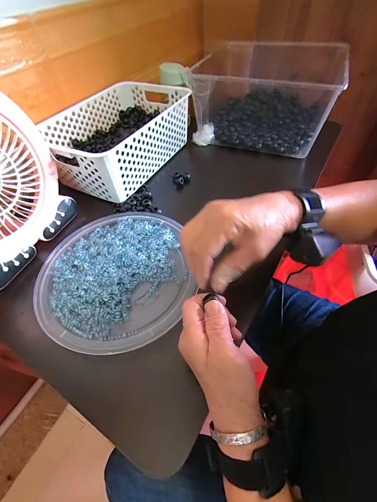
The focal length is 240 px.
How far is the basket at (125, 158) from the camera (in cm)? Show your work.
Endpoints: (37, 126), (188, 126)
Physical size ≈ 32.6 cm
Size in the image = 188 − 37 = 151 px
Depth = focal length × physical size ÷ size in the image = 240 × 32.6 ÷ 151 = 51.8 cm
